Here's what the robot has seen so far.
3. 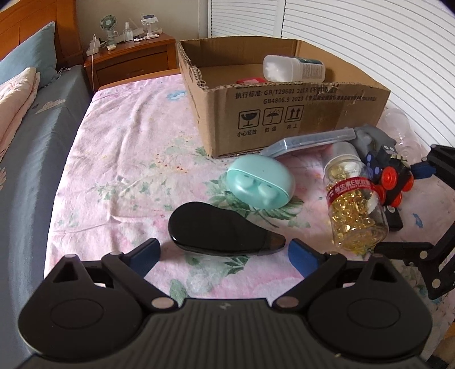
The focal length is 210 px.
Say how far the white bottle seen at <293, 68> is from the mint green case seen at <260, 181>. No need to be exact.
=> Approx. 0.20 metres
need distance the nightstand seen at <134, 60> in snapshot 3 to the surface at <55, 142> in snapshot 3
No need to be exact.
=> Approx. 0.67 metres
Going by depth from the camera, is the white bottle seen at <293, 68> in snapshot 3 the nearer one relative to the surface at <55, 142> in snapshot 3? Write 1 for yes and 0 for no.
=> 1
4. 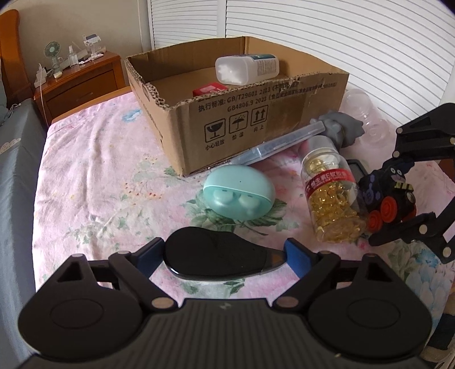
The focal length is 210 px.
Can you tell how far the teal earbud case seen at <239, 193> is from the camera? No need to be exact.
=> Approx. 0.16 metres
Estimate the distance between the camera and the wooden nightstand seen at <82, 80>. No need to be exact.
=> Approx. 0.73 metres
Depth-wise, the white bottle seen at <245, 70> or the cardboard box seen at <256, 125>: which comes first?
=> The cardboard box
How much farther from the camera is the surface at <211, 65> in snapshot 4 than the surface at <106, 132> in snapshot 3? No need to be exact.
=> 0.12 metres
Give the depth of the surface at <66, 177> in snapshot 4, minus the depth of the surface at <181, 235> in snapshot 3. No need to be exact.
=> 0.05 metres
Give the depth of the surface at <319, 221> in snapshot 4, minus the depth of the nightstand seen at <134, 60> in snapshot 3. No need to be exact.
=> -0.68 metres
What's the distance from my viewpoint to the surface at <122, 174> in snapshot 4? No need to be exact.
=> Approx. 0.20 metres
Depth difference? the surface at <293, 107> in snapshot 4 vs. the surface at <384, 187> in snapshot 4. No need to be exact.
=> Approx. 0.08 metres
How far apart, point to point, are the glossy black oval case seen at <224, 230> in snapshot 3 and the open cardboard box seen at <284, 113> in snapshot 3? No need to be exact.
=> Approx. 0.12 metres
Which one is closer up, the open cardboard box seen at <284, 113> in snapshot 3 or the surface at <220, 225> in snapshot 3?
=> The surface at <220, 225> in snapshot 3
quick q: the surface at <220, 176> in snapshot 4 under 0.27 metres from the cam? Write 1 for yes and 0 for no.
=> 1
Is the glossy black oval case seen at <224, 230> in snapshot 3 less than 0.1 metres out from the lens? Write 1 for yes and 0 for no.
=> 0
